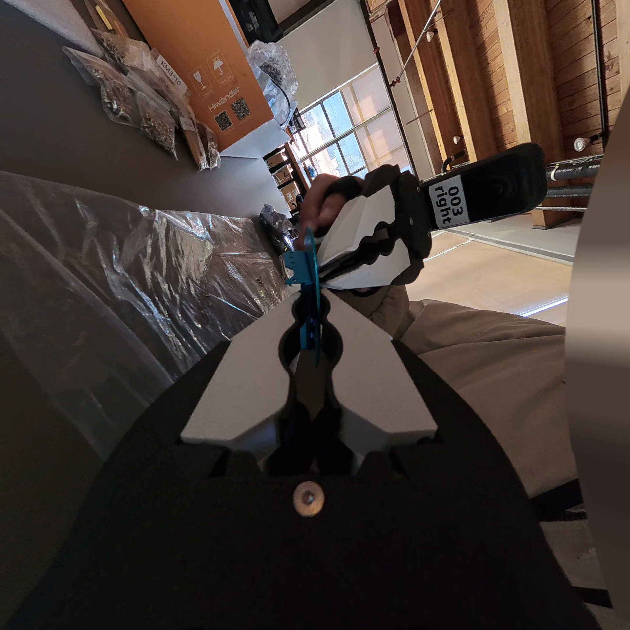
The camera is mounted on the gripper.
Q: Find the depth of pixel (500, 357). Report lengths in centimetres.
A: Maybe 31.0 centimetres.
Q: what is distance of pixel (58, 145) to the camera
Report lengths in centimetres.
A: Pixel (58, 145) sits about 12.8 centimetres away.
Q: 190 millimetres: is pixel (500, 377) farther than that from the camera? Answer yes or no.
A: Yes
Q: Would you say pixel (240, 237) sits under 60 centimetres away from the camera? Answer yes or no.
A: Yes
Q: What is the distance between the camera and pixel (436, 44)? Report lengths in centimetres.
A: Close to 420.2 centimetres.
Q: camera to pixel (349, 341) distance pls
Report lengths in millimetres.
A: Its depth is about 95 millimetres.
